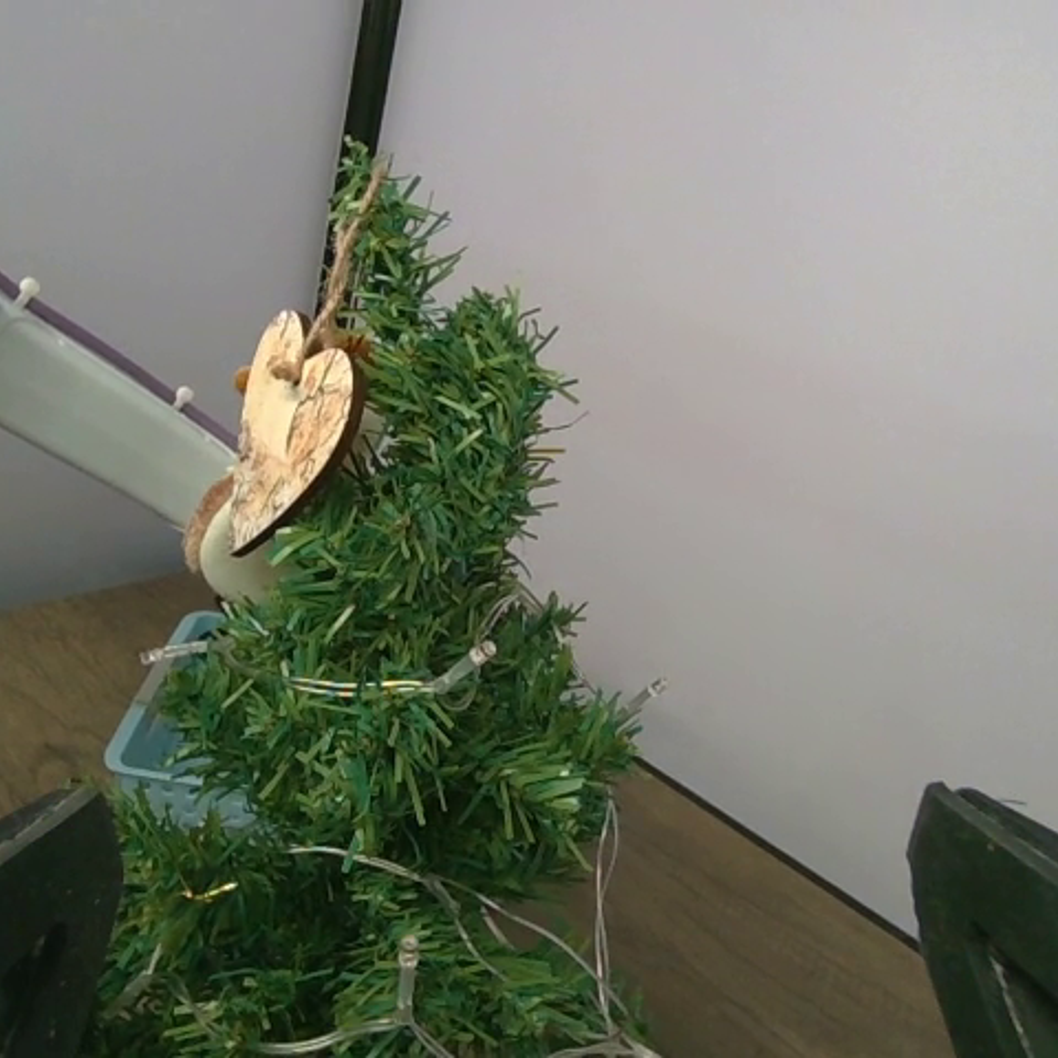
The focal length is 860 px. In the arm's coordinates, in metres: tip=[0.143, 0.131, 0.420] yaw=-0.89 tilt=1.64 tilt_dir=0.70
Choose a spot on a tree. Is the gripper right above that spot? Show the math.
Tree: pixel (422, 750)
Where the gripper would land: below the picture
Gap right in the picture: about -0.008 m
Gap up in the picture: about 0.114 m
Picture right, in the arm's axes = (cos(yaw), sin(yaw)) = (cos(-0.89), sin(-0.89)) = (0.629, -0.777)
Picture up, in the arm's axes = (-sin(yaw), cos(yaw)) = (0.777, 0.629)
Move = gap right * picture right + gap up * picture up = -0.008 * (0.629, -0.777) + 0.114 * (0.777, 0.629) = (0.084, 0.078) m
New position = tip + move = (0.143, 0.131) + (0.084, 0.078) = (0.227, 0.209) m
Distance to move = sqrt(0.084^2 + 0.078^2) = 0.115 m
Lined up (within 0.02 m)? 0.115 >= 0.02, so no
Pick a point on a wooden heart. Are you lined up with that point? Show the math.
Wooden heart: pixel (305, 402)
Where the gripper would land: below the picture
Gap right in the picture: about -0.063 m
Gap up in the picture: about 0.177 m
Picture right, in the arm's axes = (cos(yaw), sin(yaw)) = (cos(-0.89), sin(-0.89)) = (0.629, -0.777)
Picture up, in the arm's axes = (-sin(yaw), cos(yaw)) = (0.777, 0.629)
Move = gap right * picture right + gap up * picture up = -0.063 * (0.629, -0.777) + 0.177 * (0.777, 0.629) = (0.098, 0.160) m
New position = tip + move = (0.143, 0.131) + (0.098, 0.160) = (0.241, 0.291) m
Distance to move = sqrt(0.098^2 + 0.160^2) = 0.188 m
Lined up (within 0.02 m)? 0.188 >= 0.02, so no
